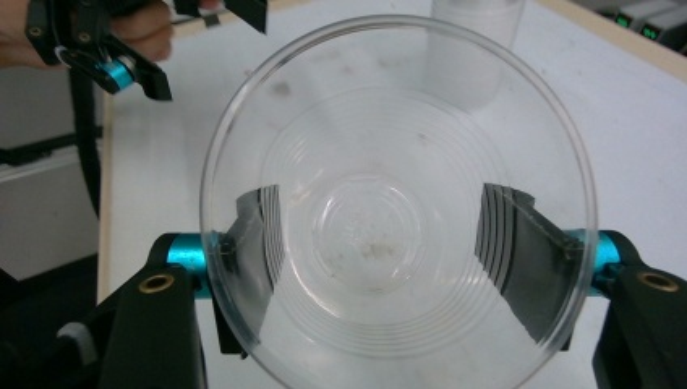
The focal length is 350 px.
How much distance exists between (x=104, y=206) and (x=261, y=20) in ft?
0.639

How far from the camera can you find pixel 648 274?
68 mm

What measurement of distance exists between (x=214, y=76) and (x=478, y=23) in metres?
0.279

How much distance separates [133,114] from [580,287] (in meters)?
0.405

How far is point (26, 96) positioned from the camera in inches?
62.15

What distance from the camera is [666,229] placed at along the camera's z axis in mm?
229

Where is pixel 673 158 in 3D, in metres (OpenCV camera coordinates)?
(0.251, -0.027, 0.266)

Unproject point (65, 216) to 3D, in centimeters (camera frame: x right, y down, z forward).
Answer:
(-91.4, 7.4, 115.1)

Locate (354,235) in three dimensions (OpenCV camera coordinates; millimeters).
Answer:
(4, 14, 116)

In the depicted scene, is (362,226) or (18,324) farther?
(18,324)

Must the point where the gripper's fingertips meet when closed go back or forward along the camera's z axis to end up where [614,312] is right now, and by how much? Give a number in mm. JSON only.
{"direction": "back", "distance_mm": 48}

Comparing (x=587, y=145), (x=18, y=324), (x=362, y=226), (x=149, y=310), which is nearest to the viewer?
(x=149, y=310)

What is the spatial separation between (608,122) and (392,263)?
0.945 feet

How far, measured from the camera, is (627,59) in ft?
1.145

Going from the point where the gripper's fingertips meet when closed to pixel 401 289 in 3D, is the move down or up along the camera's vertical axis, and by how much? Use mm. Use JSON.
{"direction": "down", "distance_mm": 23}

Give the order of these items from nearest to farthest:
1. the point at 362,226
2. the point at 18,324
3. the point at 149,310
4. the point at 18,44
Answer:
the point at 149,310, the point at 362,226, the point at 18,44, the point at 18,324

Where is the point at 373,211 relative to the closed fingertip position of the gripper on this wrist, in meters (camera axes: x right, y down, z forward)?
(0.002, -0.001, 0.008)

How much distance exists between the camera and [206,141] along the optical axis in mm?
324

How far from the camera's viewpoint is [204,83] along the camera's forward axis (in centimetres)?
38.7

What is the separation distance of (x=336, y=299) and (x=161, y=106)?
0.344 m

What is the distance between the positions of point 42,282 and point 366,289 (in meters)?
0.543

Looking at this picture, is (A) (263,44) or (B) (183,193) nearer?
(B) (183,193)

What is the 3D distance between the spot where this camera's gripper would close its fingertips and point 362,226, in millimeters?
7

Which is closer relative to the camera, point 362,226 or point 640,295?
point 640,295

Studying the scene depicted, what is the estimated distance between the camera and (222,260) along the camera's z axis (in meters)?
0.080

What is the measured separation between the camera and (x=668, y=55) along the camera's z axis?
37.8 cm

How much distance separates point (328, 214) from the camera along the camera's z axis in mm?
120
